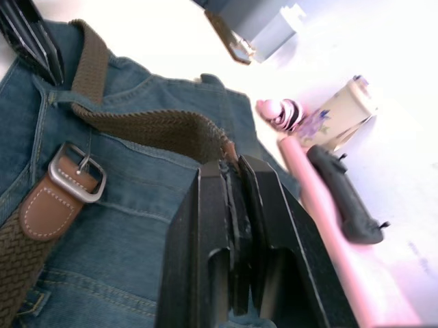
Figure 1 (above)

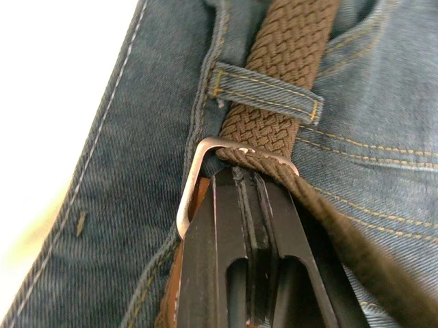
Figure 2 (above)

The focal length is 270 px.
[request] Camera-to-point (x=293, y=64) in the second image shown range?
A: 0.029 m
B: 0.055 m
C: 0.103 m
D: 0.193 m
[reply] C
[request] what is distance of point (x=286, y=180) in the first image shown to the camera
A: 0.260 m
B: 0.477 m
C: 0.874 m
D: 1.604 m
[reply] B
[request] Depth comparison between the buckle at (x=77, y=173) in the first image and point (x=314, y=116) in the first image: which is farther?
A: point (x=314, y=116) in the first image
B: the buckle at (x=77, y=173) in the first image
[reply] A
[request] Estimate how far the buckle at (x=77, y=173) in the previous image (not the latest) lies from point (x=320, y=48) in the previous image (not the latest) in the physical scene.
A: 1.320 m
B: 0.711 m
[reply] B
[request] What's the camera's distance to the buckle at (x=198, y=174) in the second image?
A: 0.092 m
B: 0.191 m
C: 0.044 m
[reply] A
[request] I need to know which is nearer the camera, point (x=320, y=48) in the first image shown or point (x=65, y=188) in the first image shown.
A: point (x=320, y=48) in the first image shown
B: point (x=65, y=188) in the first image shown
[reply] B
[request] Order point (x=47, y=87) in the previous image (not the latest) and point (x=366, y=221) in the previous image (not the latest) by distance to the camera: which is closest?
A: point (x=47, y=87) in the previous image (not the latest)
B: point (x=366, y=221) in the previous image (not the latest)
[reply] A
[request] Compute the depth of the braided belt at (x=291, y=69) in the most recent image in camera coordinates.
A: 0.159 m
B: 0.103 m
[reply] B
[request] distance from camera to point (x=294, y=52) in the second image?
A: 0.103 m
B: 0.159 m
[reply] A
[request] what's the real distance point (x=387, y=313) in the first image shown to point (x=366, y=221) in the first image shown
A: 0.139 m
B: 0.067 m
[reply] A
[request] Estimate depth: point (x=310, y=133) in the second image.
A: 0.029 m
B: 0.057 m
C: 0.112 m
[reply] C
